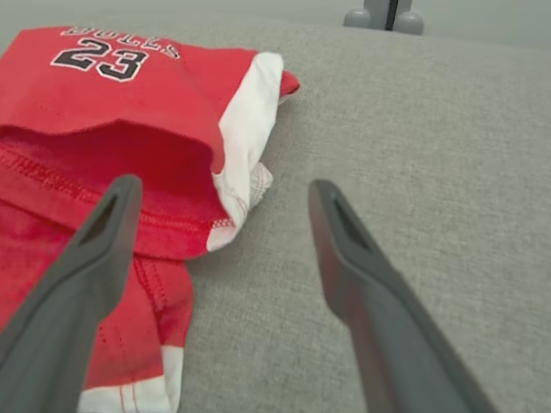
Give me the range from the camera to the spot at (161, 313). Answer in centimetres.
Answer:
roughly 16.7 cm
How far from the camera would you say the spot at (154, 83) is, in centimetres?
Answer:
roughly 16.4 cm
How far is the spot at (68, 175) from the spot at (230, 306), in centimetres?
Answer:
roughly 8.4 cm
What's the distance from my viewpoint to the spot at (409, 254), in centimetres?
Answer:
roughly 19.5 cm
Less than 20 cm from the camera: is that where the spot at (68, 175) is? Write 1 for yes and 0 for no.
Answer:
1
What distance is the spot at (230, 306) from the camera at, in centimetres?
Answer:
roughly 18.1 cm
